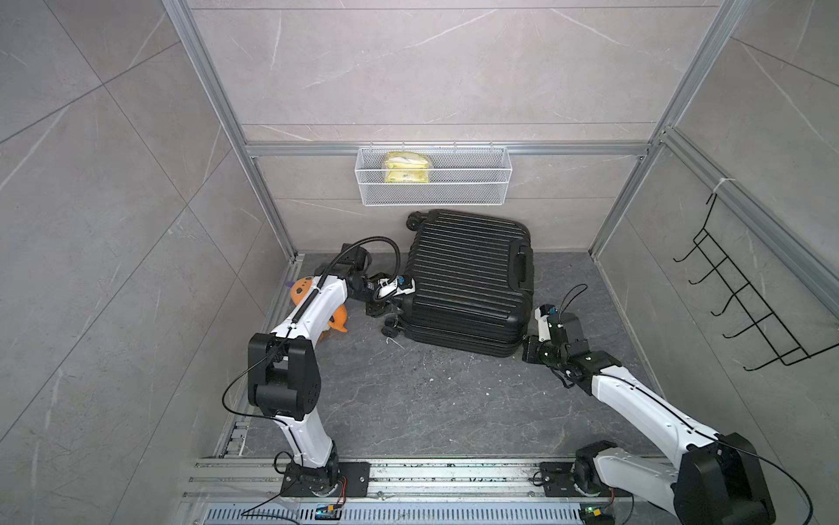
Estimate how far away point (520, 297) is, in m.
0.85
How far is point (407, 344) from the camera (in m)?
0.98
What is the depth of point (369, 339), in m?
1.00
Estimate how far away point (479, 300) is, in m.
0.83
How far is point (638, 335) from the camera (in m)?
1.06
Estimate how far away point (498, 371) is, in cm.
92.8
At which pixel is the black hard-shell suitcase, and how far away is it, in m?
(470, 278), 0.886 m
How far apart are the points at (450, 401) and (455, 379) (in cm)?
6.6
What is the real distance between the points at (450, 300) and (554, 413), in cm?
41.8
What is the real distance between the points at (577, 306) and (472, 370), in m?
0.44
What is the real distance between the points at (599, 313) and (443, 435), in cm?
65.0
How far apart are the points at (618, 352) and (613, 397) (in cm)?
49.0
